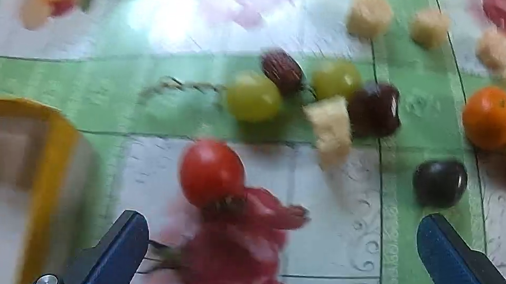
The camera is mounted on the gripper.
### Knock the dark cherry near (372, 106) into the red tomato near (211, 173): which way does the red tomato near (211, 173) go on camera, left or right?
left

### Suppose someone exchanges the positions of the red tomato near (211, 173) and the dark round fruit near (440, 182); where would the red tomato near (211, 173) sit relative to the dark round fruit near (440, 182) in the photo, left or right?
right

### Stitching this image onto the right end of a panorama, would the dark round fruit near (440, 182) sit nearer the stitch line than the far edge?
no

